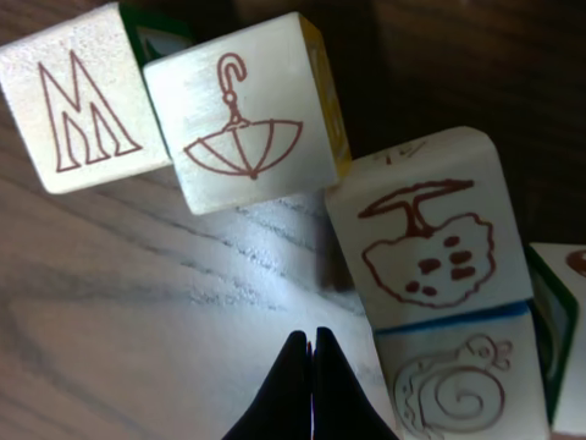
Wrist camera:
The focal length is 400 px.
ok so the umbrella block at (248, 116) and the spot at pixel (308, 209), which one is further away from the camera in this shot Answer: The spot at pixel (308, 209).
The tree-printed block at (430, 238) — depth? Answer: 7.1 centimeters.
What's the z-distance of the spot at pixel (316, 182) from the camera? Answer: 7.1 centimeters.
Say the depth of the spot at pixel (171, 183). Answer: 11.1 centimeters.
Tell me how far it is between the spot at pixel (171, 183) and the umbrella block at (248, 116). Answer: 4.9 centimeters.
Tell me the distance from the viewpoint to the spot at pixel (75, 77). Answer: 7.4 centimeters.
